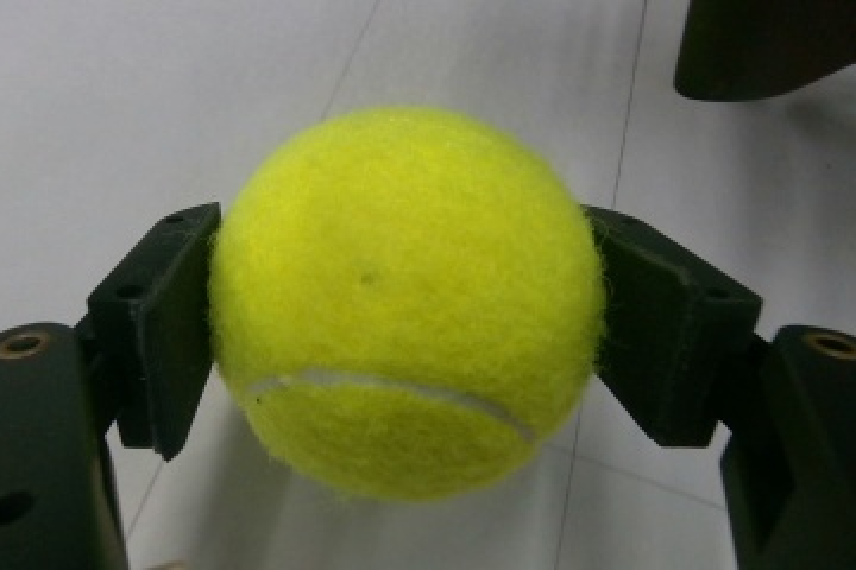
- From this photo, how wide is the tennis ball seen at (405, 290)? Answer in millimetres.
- Edge to edge, the tennis ball seen at (405, 290) spans 54 mm.
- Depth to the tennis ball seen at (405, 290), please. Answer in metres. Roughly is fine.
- The tennis ball seen at (405, 290) has a depth from the camera of 0.06 m.
